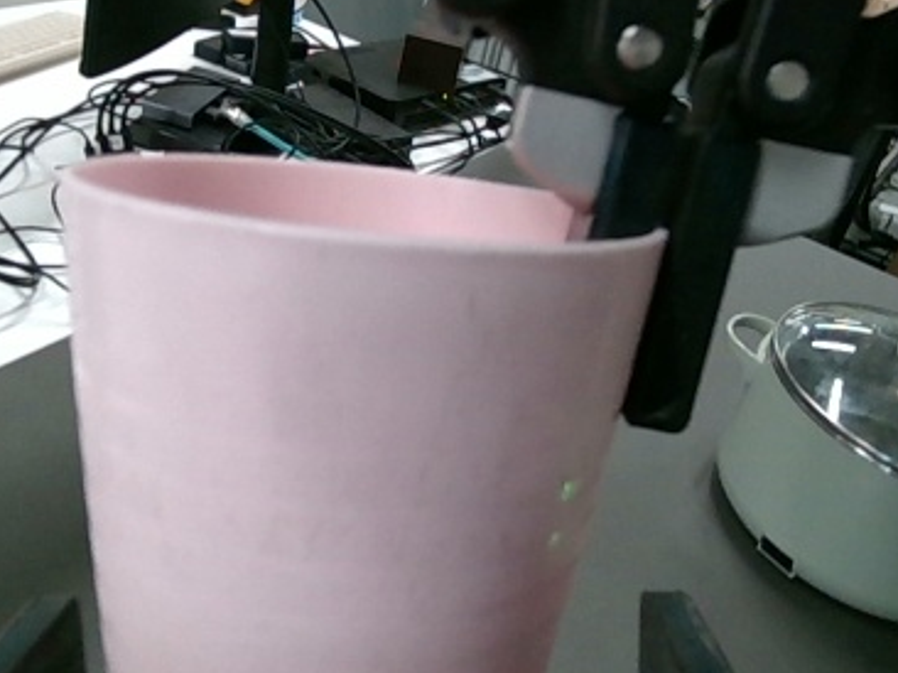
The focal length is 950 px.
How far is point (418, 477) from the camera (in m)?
0.113
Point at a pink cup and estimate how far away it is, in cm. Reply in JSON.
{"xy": [349, 372], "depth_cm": 10.7}
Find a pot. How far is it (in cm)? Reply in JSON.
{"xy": [894, 462], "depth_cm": 62.7}
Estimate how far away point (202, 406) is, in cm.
11.0
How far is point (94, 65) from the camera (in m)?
0.875
